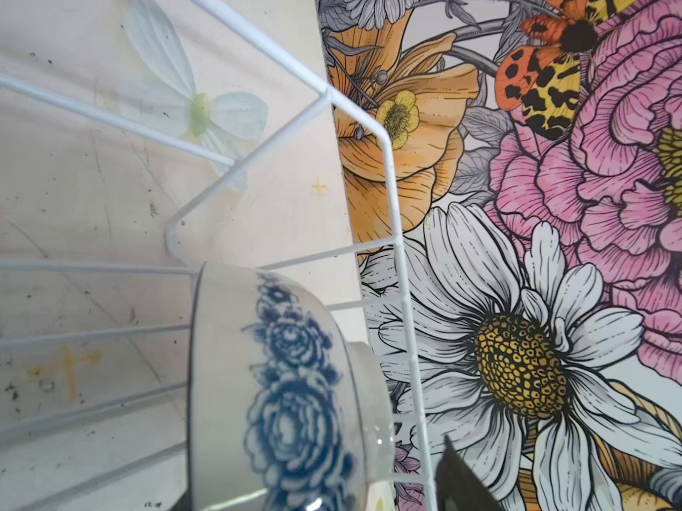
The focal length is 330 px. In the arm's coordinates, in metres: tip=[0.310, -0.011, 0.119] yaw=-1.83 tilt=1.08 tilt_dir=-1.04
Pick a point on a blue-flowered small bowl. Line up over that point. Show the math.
Blue-flowered small bowl: pixel (291, 431)
Going straight down, the gripper lands at: (142, 424)
Offset right in the image ~ -0.029 m (measured parallel to the ground, though from here the point appears right of the landing spot)
Offset up in the image ~ 0.015 m (measured parallel to the ground, though from here the point appears below the landing spot)
Image right, in the arm's axes = (cos(yaw), sin(yaw)) = (cos(-1.83), sin(-1.83)) = (-0.256, -0.967)
Image up, in the arm's axes = (-sin(yaw), cos(yaw)) = (0.967, -0.256)
Move = offset right * image right + offset up * image up = -0.029 * (-0.256, -0.967) + 0.015 * (0.967, -0.256) = (0.022, 0.024) m
Target = tip + move = (0.310, -0.011) + (0.022, 0.024) = (0.332, 0.013) m
Distance to move = sqrt(0.022**2 + 0.024**2) = 0.033 m
Lined up before the move (within 0.02 m)? 0.033 >= 0.02, so no
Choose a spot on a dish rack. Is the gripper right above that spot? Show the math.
Dish rack: pixel (90, 411)
Going straight down, the gripper lands at: (142, 424)
Offset right in the image ~ -0.023 m
Offset up in the image ~ 0.008 m
Image right, in the arm's axes = (cos(yaw), sin(yaw)) = (cos(-1.83), sin(-1.83)) = (-0.256, -0.967)
Image up, in the arm's axes = (-sin(yaw), cos(yaw)) = (0.967, -0.256)
Move = offset right * image right + offset up * image up = -0.023 * (-0.256, -0.967) + 0.008 * (0.967, -0.256) = (0.014, 0.020) m
Target = tip + move = (0.310, -0.011) + (0.014, 0.020) = (0.324, 0.009) m
Distance to move = sqrt(0.014**2 + 0.020**2) = 0.024 m
Lined up (within 0.02 m)? 0.024 >= 0.02, so no
